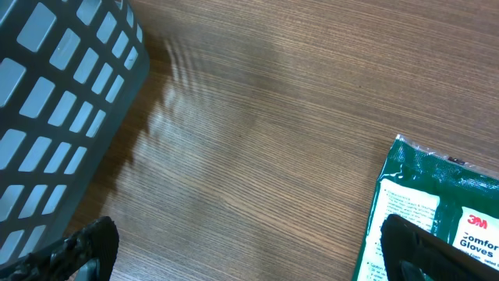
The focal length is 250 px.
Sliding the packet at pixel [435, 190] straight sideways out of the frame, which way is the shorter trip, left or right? Right.
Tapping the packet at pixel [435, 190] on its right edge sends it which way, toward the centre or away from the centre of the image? Toward the centre.
